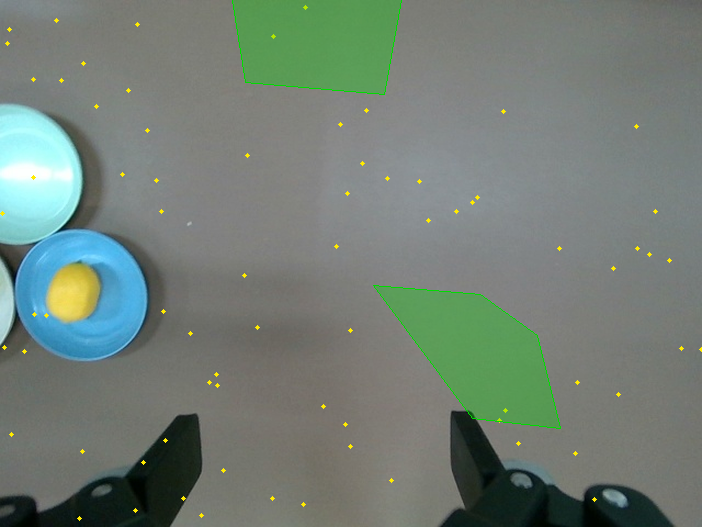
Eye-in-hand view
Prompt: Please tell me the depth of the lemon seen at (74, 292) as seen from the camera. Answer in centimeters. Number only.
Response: 59.4

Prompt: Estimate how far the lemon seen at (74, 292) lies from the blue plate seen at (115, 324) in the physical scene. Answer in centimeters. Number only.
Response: 8.3

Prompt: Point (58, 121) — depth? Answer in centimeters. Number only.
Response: 63.0

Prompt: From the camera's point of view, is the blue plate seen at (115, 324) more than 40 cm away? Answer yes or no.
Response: Yes.

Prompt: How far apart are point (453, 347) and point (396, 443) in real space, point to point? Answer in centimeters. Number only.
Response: 17.9

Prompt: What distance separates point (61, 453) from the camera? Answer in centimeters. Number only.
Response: 68.9

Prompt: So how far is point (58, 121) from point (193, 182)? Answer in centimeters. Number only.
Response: 22.2

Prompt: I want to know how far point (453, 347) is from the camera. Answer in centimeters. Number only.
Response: 65.6

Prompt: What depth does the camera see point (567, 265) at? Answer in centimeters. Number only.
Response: 63.9

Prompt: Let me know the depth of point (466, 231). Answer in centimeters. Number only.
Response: 63.6

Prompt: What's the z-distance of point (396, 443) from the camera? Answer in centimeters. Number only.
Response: 67.5

